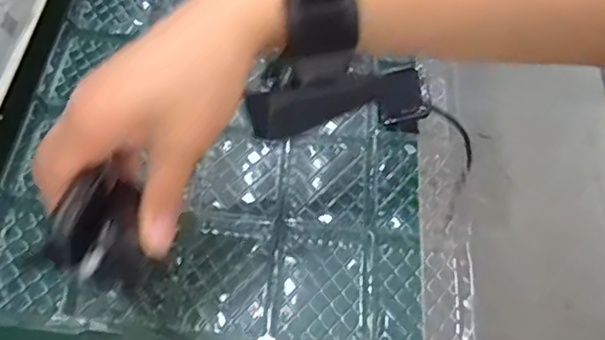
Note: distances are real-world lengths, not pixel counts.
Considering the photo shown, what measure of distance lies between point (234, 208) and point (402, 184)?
0.114 meters

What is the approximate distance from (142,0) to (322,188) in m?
0.214

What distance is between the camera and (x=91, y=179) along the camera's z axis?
26.3cm

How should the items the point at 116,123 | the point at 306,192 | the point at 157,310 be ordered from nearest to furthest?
the point at 116,123 → the point at 157,310 → the point at 306,192

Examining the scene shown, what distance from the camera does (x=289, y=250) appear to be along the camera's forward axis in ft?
1.227

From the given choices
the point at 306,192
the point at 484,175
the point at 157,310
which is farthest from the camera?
the point at 484,175

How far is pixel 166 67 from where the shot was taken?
25.4 cm

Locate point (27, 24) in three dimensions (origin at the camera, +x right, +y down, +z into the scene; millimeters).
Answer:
(-183, -97, 375)

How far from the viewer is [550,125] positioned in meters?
1.208

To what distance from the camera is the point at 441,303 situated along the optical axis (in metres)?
0.367

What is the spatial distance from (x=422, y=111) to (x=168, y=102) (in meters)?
0.203

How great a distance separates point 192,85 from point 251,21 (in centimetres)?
3.9

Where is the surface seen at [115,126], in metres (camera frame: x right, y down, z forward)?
(-0.081, -0.019, 0.251)

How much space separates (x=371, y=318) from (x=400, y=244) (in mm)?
50

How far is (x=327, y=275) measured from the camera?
37.0 centimetres

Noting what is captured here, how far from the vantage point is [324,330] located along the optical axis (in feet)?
1.154

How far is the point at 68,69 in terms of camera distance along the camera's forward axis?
42.2 centimetres

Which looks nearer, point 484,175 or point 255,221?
point 255,221

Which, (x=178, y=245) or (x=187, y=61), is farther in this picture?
(x=178, y=245)

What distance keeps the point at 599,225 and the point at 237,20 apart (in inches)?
44.41

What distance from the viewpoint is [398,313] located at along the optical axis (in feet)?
1.187

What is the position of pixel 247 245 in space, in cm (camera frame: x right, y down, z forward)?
(-3.5, 4.6, 37.5)
